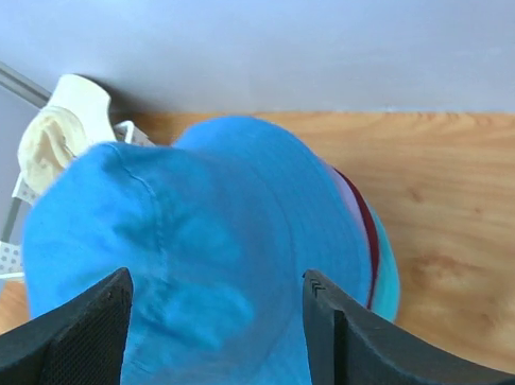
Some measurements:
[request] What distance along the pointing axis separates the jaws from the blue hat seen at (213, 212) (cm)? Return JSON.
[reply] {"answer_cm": 8.3}
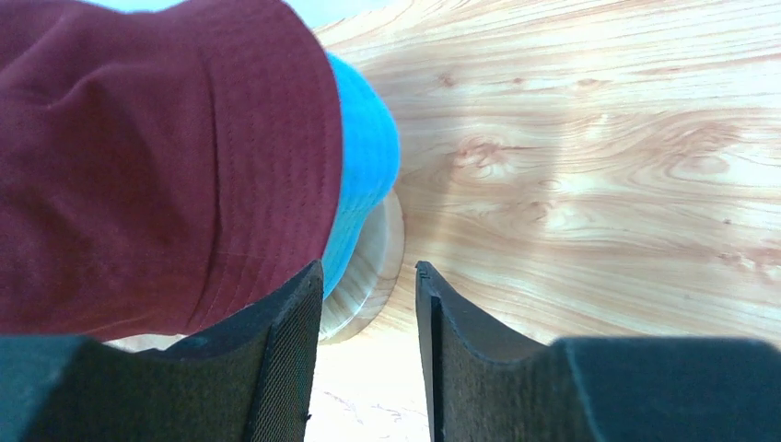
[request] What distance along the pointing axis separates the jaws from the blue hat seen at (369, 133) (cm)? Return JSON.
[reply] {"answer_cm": 7.0}
